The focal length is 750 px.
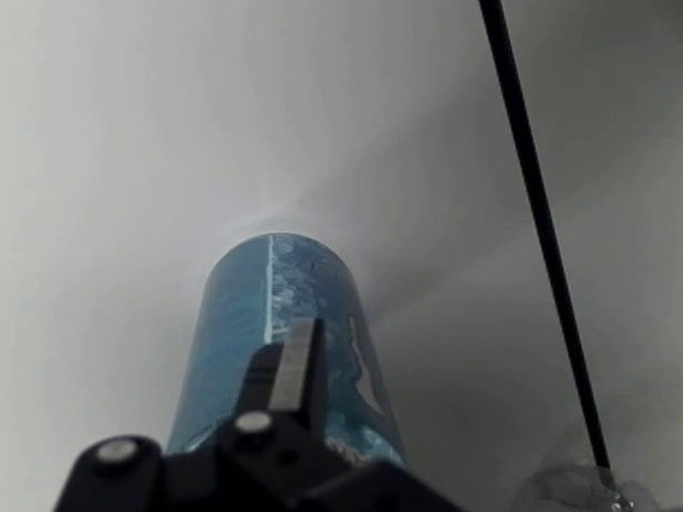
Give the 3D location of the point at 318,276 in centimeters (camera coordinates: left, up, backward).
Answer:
(0.8, -0.7, -26.9)

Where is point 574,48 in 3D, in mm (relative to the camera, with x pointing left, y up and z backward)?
(-95, 85, -303)

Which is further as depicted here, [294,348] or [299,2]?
[299,2]

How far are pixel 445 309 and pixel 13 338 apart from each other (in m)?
0.184

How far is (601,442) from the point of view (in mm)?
363

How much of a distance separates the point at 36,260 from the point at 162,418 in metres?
0.087

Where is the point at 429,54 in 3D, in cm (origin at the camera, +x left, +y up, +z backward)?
(-3.5, 8.1, -29.9)

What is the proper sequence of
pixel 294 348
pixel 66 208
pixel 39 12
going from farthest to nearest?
pixel 66 208
pixel 39 12
pixel 294 348

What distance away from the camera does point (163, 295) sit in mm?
321

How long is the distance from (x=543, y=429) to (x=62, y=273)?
0.228 meters

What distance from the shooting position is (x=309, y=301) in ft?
0.792

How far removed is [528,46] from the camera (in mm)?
301

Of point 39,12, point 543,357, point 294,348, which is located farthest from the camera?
point 543,357

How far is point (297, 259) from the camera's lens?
11.00 inches

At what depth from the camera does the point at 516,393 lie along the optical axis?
35.0cm

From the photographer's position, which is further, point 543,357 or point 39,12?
point 543,357

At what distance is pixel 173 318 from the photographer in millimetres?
324

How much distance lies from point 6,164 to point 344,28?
142mm

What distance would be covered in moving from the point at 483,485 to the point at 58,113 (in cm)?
25.3

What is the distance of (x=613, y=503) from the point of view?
1.099 ft

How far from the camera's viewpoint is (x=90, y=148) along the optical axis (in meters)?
0.300

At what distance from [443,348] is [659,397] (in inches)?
4.41

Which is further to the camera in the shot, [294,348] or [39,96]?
[39,96]
